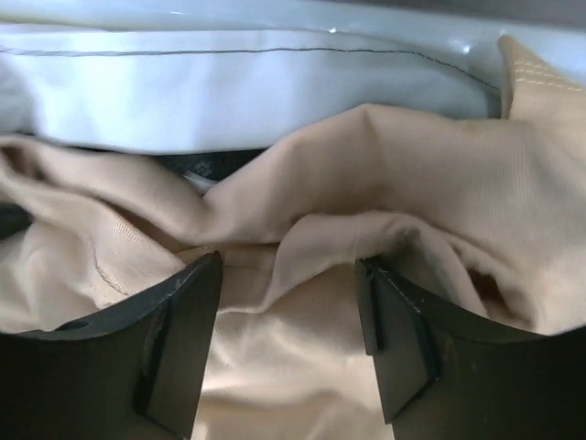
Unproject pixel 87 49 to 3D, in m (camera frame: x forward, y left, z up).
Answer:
(0.119, 0.069, 0.057)

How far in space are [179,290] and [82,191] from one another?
0.063 metres

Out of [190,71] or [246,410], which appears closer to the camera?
[190,71]

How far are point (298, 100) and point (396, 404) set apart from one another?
0.096 metres

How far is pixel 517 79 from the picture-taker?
0.108 metres

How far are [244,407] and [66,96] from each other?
0.478 feet

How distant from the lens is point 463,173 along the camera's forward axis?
0.359 ft

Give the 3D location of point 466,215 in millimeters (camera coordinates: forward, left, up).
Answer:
(114, -55, 1)

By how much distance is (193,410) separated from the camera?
0.113 m

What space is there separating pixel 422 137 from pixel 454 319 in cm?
5.6

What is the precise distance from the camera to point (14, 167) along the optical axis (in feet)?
0.451

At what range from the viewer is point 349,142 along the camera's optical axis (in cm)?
11.3

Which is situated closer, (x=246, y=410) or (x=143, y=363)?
(x=143, y=363)

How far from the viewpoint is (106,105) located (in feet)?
0.404

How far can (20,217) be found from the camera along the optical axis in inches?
6.17

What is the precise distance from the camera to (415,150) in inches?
4.35

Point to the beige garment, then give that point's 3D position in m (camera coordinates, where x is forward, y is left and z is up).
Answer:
[302,367], at (0.151, -0.003, -0.062)

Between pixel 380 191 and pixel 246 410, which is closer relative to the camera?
pixel 380 191
